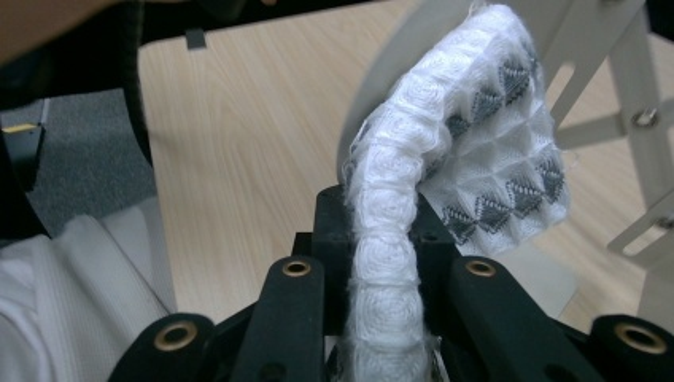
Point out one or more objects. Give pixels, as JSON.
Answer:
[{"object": "folded cloth", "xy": [444, 152]}]

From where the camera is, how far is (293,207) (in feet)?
0.83

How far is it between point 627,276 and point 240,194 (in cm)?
26.8

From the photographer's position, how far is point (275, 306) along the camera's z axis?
0.199ft

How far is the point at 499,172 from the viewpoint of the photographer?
11.9 centimetres

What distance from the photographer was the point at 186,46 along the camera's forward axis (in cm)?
39.7

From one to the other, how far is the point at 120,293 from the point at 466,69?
262 mm

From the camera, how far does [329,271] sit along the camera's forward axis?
0.08 m

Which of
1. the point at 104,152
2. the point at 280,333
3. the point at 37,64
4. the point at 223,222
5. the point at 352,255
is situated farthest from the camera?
the point at 104,152

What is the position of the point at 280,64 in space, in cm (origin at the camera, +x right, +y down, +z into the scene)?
(-6.1, -13.7, 37.6)

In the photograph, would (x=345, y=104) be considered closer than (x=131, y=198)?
Yes

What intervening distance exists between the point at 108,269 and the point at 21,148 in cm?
135.2

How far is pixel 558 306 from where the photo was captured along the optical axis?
0.686ft

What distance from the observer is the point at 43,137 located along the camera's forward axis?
4.155 feet

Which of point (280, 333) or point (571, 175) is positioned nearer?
point (280, 333)

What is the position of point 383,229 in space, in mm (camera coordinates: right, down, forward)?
(10, 8, 74)

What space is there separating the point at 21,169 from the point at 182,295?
134.6 centimetres

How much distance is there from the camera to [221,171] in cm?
27.5
